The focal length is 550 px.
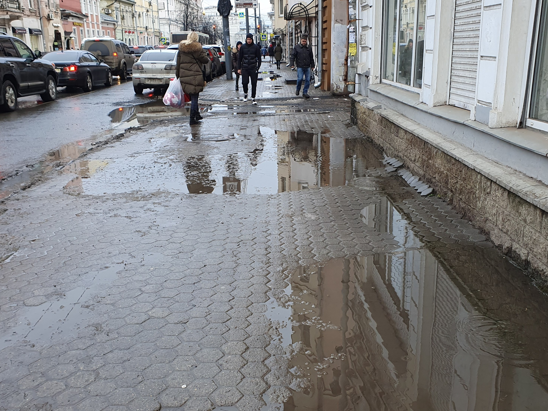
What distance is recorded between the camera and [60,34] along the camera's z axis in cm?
5207

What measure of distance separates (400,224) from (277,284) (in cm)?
183

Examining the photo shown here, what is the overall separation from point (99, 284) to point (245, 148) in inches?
226

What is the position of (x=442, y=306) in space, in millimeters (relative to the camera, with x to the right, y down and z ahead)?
(1136, 685, 3664)

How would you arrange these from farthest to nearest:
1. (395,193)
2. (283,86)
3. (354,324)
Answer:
(283,86) → (395,193) → (354,324)

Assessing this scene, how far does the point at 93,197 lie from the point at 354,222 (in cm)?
316

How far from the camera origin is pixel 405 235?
5059 mm

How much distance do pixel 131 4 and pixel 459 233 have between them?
275 feet

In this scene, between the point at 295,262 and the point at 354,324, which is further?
the point at 295,262

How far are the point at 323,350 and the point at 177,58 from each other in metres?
9.58

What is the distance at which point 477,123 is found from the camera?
542cm

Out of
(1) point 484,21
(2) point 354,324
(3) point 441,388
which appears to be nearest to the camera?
(3) point 441,388

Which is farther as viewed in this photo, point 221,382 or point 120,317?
point 120,317

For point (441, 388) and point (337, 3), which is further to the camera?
point (337, 3)

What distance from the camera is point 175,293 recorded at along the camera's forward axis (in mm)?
3924

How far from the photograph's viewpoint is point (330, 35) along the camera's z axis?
60.3 ft

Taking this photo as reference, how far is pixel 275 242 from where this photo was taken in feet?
16.3

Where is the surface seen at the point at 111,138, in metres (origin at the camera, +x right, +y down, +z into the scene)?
(-3.21, -1.33, 10.89)

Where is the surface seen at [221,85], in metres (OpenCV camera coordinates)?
(-2.27, -5.18, 23.97)

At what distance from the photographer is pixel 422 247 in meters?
4.74

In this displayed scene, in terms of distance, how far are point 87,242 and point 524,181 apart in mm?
3778

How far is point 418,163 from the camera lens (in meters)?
6.99

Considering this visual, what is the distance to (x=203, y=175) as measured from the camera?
7636mm
